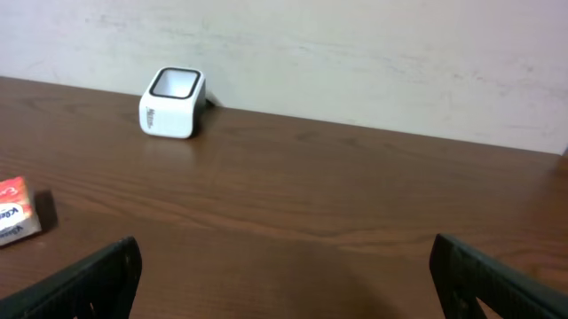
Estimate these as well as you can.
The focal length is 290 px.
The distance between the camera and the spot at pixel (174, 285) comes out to 259 millimeters.
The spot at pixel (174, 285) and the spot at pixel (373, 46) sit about 500 millimeters from each other.
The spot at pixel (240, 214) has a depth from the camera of 347 millimeters.
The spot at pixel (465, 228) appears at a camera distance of 370 millimeters.
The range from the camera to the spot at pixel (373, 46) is 532 millimeters.
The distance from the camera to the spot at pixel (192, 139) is 489 millimeters.
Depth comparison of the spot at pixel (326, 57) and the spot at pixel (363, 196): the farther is the spot at pixel (326, 57).
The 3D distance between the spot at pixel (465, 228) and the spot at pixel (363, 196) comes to 133 millimeters.
